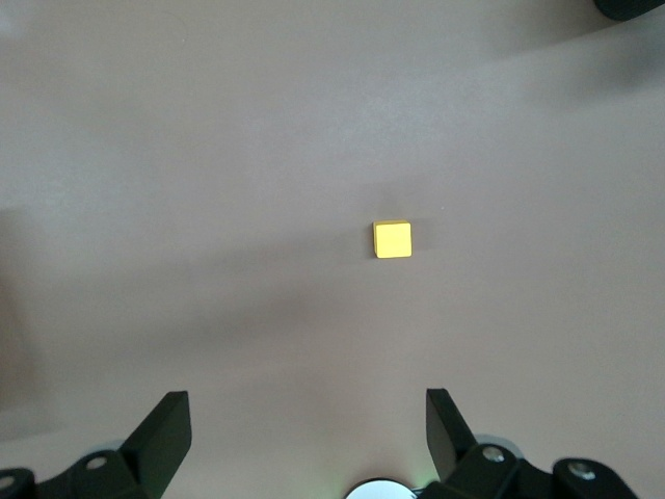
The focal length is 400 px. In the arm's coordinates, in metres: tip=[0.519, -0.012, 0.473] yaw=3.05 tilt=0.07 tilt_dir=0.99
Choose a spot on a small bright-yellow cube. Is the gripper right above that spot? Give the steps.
Small bright-yellow cube: at (391, 234)
Going straight down, the gripper lands at: (335, 234)
Error right in the image ≈ 0.083 m
Error up in the image ≈ 0.007 m
Image right, in the arm's axes = (cos(yaw), sin(yaw)) = (cos(3.05), sin(3.05)) = (-0.996, 0.091)
Image up, in the arm's axes = (-sin(yaw), cos(yaw)) = (-0.091, -0.996)
Move = error right * image right + error up * image up = 0.083 * (-0.996, 0.091) + 0.007 * (-0.091, -0.996) = (-0.083, 0.001) m
New position = tip + move = (0.519, -0.012) + (-0.083, 0.001) = (0.436, -0.011) m
Distance to move = sqrt((-0.083)^2 + 0.001^2) = 0.083 m
Lined up (within 0.02 m)? 0.083 >= 0.02, so no
